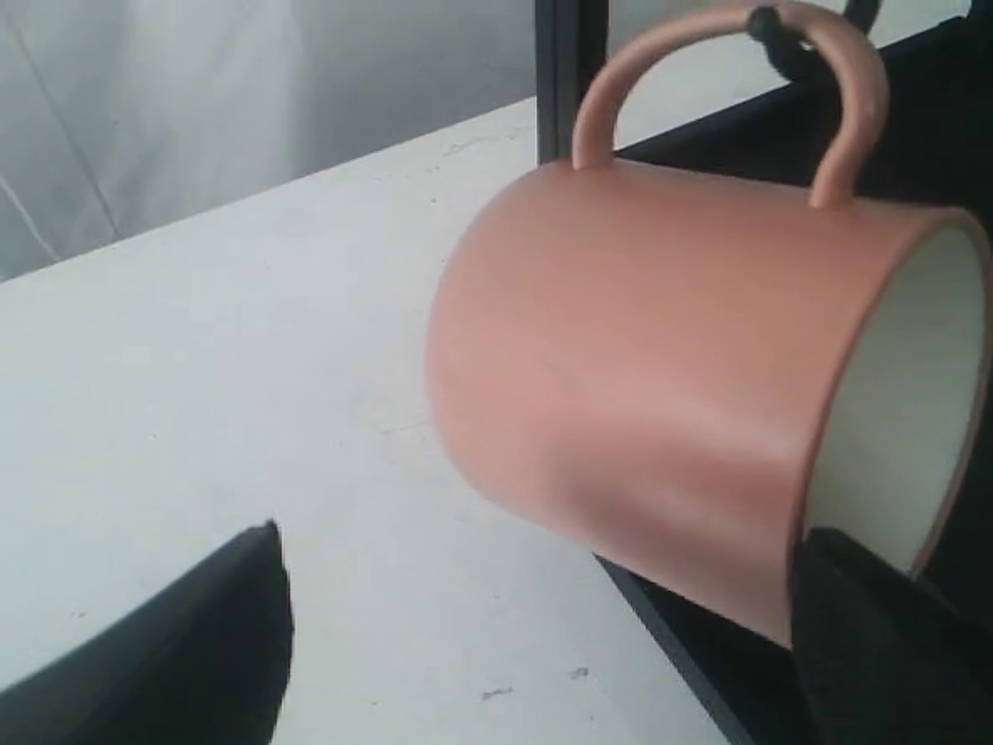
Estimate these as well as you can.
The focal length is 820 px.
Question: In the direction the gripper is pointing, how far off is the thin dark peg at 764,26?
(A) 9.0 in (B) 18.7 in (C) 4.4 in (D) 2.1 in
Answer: D

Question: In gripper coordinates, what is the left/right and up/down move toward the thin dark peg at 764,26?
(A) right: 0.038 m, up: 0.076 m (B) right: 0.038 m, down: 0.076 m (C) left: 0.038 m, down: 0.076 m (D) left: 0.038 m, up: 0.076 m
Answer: A

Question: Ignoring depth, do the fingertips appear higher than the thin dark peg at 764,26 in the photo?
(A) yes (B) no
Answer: B

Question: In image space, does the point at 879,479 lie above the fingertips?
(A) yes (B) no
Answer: A

